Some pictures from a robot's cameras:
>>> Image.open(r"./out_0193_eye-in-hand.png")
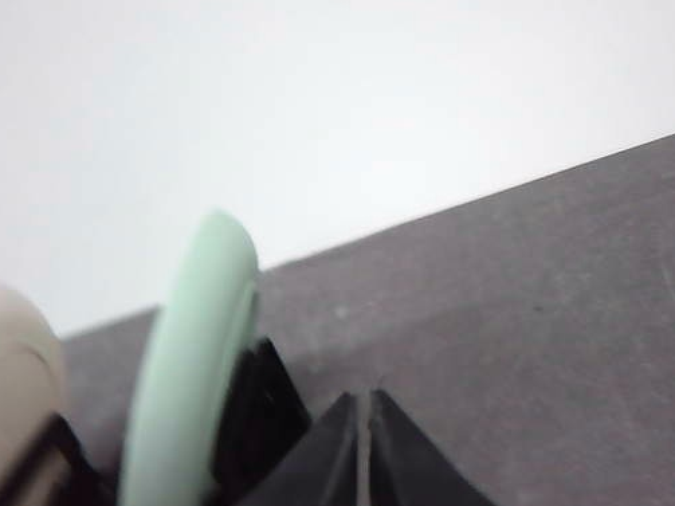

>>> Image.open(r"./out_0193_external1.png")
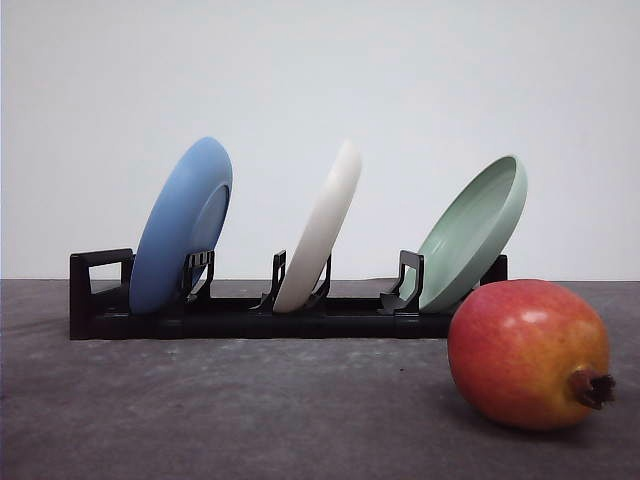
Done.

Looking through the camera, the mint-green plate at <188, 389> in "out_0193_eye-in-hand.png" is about 0.27 m away.
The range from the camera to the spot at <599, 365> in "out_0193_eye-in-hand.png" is 0.37 m.
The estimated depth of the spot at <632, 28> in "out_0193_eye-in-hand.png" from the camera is 0.64 m.
